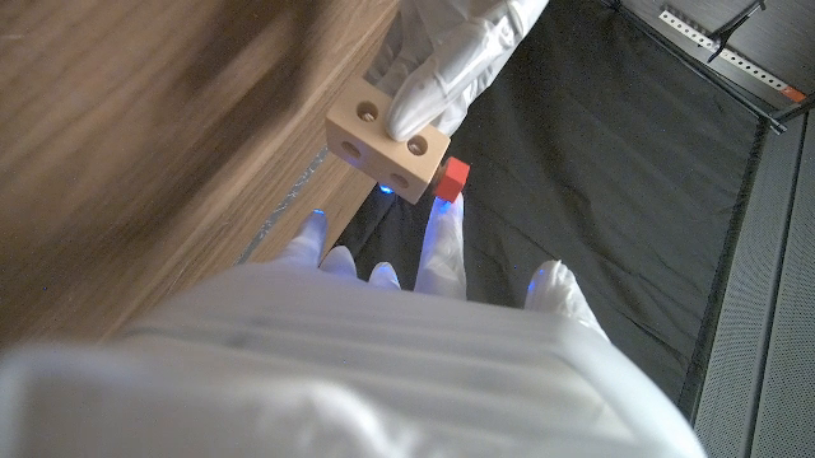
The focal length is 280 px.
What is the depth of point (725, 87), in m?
0.831
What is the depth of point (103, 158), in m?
0.148
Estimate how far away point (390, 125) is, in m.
0.119
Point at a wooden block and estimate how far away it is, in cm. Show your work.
Position in the image: (400, 163)
Opposite edges: (333, 106), (433, 173)
Size in pixels = √((433 - 333)² + (173 - 106)²) = 120 px
Real size ≈ 4.9 cm
Depth = focal length × real size / size in pixels = 280 × 4.9 / 120 = 11.4 cm
